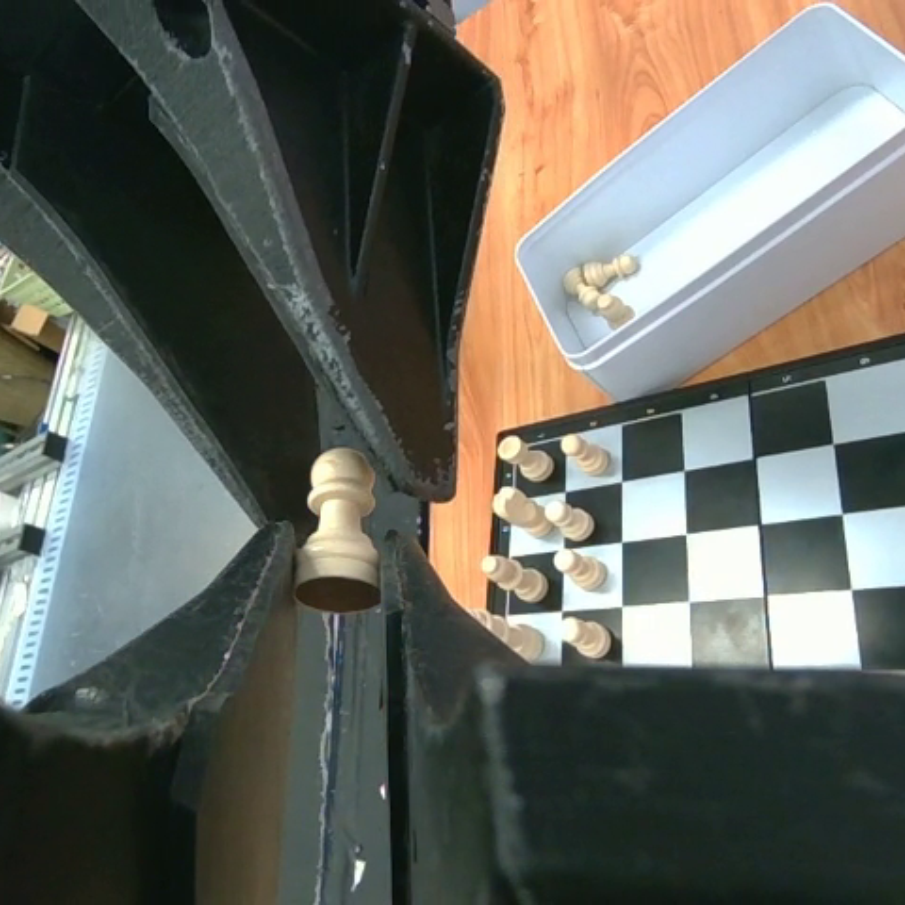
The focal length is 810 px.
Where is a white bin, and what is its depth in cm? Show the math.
Location: (806, 161)
Edge pixels: (679, 109), (805, 299)
Apparent size = √((805 − 679)² + (299 − 109)²) = 228 px
True size ≈ 11.8 cm
Depth = focal length × true size ÷ apparent size = 810 × 11.8 ÷ 228 = 41.9 cm
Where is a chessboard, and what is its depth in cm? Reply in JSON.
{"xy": [777, 498], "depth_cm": 34.8}
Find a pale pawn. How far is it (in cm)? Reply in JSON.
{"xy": [572, 519], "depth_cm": 39.5}
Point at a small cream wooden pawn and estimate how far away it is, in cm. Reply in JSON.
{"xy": [517, 453], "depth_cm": 41.6}
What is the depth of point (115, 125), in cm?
15.5
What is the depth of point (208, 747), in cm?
7.0
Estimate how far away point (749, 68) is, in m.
0.398
